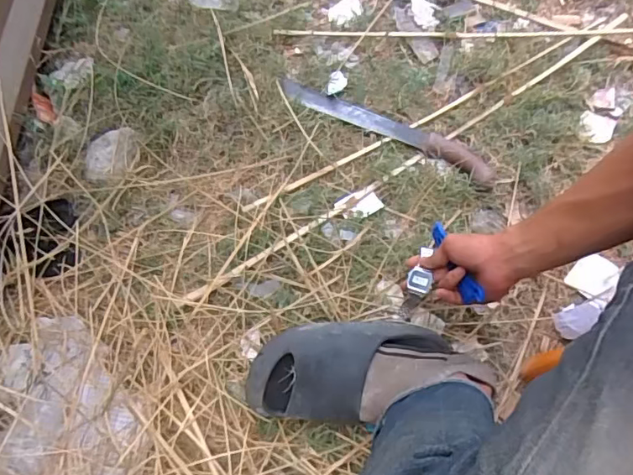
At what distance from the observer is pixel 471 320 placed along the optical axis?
729mm

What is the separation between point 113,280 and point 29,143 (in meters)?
0.289

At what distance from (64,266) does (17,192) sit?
0.151 meters

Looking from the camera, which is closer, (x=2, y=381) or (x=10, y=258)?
(x=2, y=381)

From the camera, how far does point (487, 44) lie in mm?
901

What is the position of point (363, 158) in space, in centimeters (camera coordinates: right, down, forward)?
(7.7, -13.0, 83.4)

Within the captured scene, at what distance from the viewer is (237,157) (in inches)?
33.19

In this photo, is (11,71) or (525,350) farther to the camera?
(11,71)

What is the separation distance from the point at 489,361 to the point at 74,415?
565 mm

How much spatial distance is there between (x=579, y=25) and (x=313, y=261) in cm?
69.2

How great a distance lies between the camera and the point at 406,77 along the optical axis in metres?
0.905

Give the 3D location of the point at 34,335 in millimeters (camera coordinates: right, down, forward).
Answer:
(-388, 135, 700)

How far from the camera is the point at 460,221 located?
2.534 feet

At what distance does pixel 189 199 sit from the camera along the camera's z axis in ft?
2.632

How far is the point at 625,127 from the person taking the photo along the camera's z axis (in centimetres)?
82.6

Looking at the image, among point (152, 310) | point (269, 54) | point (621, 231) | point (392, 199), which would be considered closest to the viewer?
point (621, 231)

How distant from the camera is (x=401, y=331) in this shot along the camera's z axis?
686 mm

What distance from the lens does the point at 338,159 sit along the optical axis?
84.7cm

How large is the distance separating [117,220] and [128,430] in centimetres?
31.9

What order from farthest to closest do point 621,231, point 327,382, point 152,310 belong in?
point 152,310
point 327,382
point 621,231

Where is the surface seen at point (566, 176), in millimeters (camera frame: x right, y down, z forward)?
(391, -95, 794)

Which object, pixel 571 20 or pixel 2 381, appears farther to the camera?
pixel 571 20

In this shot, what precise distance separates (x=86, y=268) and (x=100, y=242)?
6.4 cm
